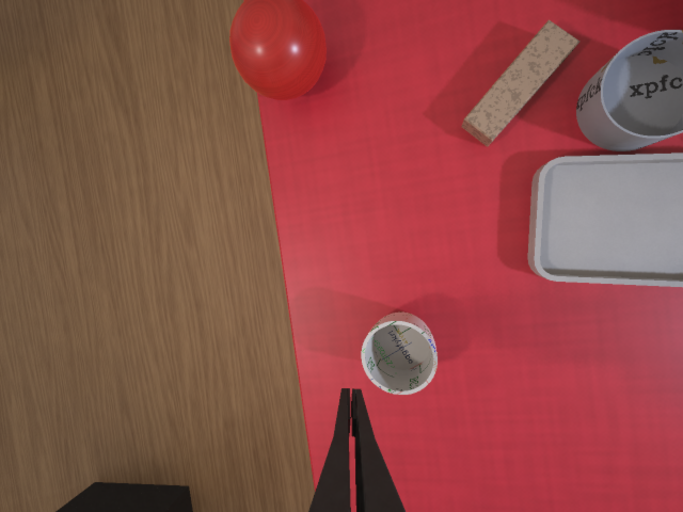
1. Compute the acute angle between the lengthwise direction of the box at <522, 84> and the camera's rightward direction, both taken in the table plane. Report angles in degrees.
49
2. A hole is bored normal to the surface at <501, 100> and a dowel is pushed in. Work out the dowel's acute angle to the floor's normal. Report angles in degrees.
0
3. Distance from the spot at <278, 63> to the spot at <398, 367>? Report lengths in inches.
8
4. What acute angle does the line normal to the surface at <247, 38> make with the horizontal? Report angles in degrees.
68
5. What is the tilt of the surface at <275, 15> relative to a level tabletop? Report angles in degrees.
22
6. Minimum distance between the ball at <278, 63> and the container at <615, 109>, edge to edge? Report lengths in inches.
6
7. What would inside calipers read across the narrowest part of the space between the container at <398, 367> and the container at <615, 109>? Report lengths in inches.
6
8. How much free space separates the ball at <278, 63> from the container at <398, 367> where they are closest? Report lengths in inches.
6
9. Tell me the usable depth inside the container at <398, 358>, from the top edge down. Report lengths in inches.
1
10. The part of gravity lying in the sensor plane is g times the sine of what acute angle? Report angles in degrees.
14
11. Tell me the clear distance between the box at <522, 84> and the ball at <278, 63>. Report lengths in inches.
4
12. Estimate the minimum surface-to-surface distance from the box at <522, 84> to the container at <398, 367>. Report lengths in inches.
4
